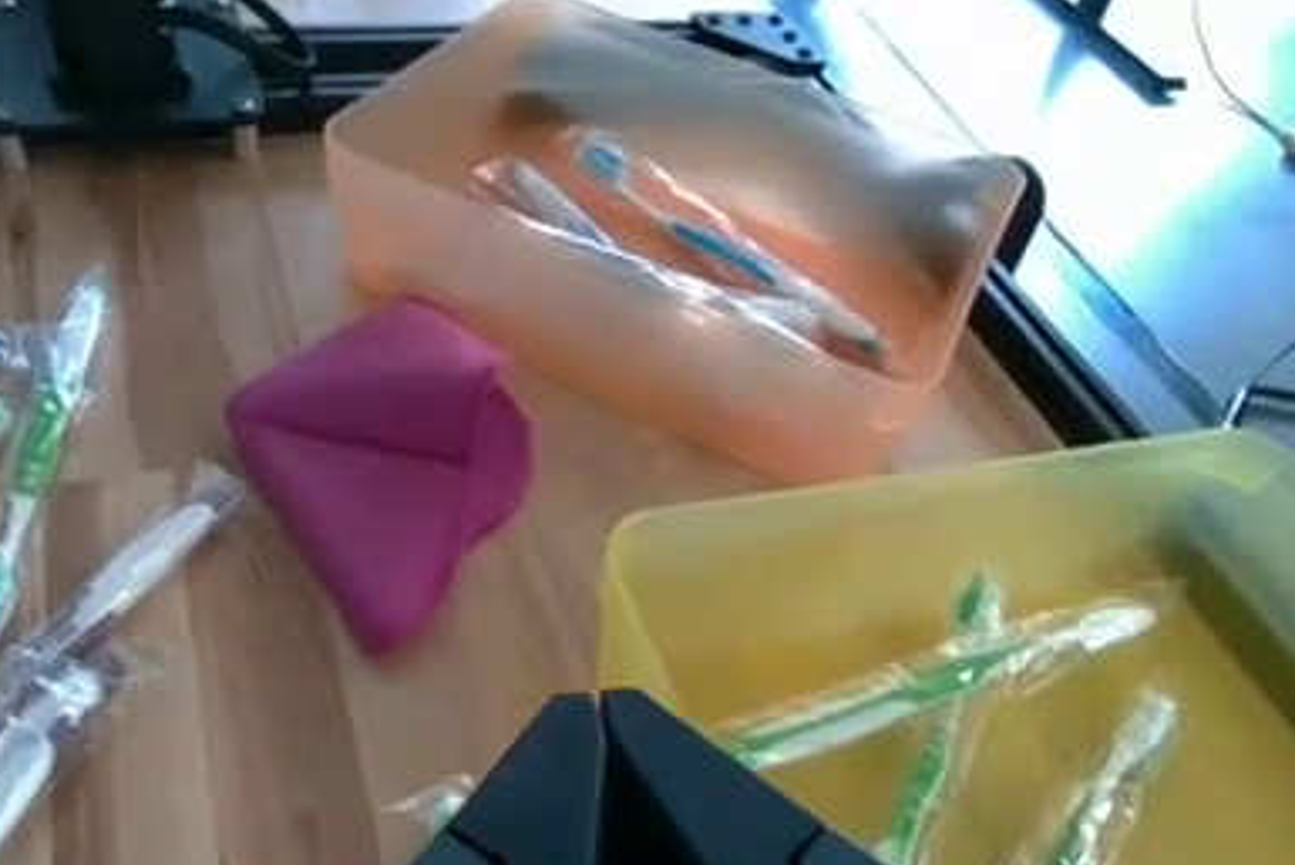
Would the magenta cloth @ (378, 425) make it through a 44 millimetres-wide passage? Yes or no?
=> no
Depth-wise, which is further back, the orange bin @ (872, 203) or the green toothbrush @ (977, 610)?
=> the orange bin
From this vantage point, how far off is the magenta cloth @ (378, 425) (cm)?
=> 39.1 centimetres
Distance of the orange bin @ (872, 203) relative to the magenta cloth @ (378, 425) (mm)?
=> 285 millimetres
